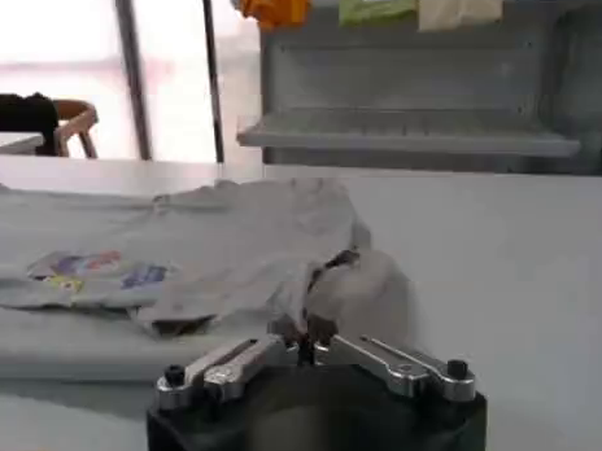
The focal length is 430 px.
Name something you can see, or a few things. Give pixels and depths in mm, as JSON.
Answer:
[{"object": "shirt", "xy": [171, 250], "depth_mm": 422}]

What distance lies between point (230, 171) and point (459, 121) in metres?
0.903

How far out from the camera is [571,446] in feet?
0.715

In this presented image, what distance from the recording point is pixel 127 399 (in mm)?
250

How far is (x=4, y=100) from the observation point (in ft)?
5.944

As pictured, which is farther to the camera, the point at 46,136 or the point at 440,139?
the point at 46,136

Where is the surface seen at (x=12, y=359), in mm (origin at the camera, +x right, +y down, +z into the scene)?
(-186, 86, 267)

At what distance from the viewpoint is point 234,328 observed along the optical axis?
29.7 cm

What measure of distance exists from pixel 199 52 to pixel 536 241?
5.632 ft

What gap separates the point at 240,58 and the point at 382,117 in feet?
2.141

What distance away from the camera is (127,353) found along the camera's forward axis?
0.267 m

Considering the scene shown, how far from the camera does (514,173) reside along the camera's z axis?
1.484 metres

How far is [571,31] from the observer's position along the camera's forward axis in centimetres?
124.7

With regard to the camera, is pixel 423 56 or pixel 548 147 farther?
pixel 423 56

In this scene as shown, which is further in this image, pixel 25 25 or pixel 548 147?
pixel 25 25

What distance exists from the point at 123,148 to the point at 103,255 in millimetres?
1886

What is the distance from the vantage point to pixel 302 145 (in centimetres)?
123.9

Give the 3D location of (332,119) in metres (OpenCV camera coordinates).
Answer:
(0.101, -0.338, 1.390)
